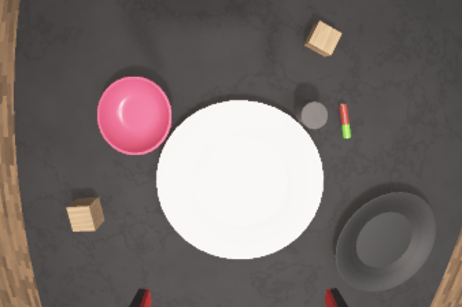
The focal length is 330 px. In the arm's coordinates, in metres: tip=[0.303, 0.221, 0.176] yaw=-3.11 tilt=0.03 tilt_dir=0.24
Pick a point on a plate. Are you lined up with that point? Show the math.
Plate: at (240, 180)
Going straight down, the gripper lands at: (239, 171)
Offset right in the picture ≈ 0.001 m
Offset up in the picture ≈ -0.012 m
Picture right, in the arm's axes = (cos(yaw), sin(yaw)) = (cos(-3.11), sin(-3.11)) = (-1.000, -0.032)
Picture up, in the arm's axes = (-sin(yaw), cos(yaw)) = (0.032, -1.000)
Move = offset right × picture right + offset up × picture up = 0.001 × (-1.000, -0.032) + (-0.012) × (0.032, -1.000) = (-0.001, 0.012) m
Goal = tip + move = (0.303, 0.221) + (-0.001, 0.012) = (0.302, 0.233) m
Distance to move = √((-0.001)² + 0.012²) = 0.012 m
Lined up (within 0.02 m)? 0.012 < 0.02, so yes
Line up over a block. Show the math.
Block: at (322, 39)
Going straight down, the gripper lands at: (239, 171)
Offset right in the picture ≈ 0.094 m
Offset up in the picture ≈ 0.168 m
Picture right, in the arm's axes = (cos(yaw), sin(yaw)) = (cos(-3.11), sin(-3.11)) = (-1.000, -0.032)
Picture up, in the arm's axes = (-sin(yaw), cos(yaw)) = (0.032, -1.000)
Move = offset right × picture right + offset up × picture up = 0.094 × (-1.000, -0.032) + 0.168 × (0.032, -1.000) = (-0.089, -0.171) m
Goal = tip + move = (0.303, 0.221) + (-0.089, -0.171) = (0.214, 0.050) m
Distance to move = √((-0.089)² + (-0.171)²) = 0.193 m
Already lined up (within 0.02 m)? 0.193 ≥ 0.02, so no
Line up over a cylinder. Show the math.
Cylinder: at (311, 114)
Going straight down, the gripper lands at: (239, 171)
Offset right in the picture ≈ 0.081 m
Offset up in the picture ≈ 0.079 m
Picture right, in the arm's axes = (cos(yaw), sin(yaw)) = (cos(-3.11), sin(-3.11)) = (-1.000, -0.032)
Picture up, in the arm's axes = (-sin(yaw), cos(yaw)) = (0.032, -1.000)
Move = offset right × picture right + offset up × picture up = 0.081 × (-1.000, -0.032) + 0.079 × (0.032, -1.000) = (-0.078, -0.082) m
Goal = tip + move = (0.303, 0.221) + (-0.078, -0.082) = (0.225, 0.139) m
Distance to move = √((-0.078)² + (-0.082)²) = 0.113 m
Already lined up (within 0.02 m)? 0.113 ≥ 0.02, so no
